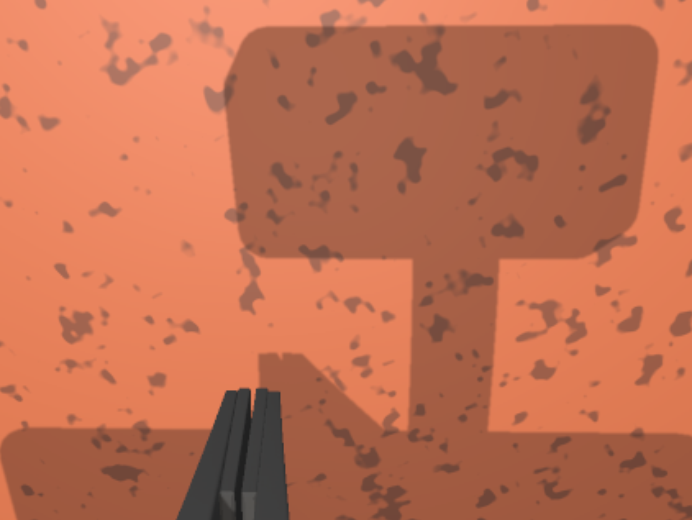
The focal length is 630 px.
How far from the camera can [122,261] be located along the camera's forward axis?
13.9 cm

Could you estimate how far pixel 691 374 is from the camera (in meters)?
0.16

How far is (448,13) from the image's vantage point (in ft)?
0.40

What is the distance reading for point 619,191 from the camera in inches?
5.45

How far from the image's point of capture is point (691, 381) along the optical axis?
0.518 ft

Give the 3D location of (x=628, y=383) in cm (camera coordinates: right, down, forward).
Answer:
(6.8, 3.0, 15.7)

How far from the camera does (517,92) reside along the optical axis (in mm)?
129

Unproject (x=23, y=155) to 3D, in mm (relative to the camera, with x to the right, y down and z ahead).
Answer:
(-68, -22, 129)

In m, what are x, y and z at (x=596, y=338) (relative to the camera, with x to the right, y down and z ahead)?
(0.058, 0.019, 0.152)

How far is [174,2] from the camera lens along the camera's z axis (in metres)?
0.12

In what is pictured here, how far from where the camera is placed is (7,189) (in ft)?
0.43

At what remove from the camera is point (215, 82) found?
125 mm
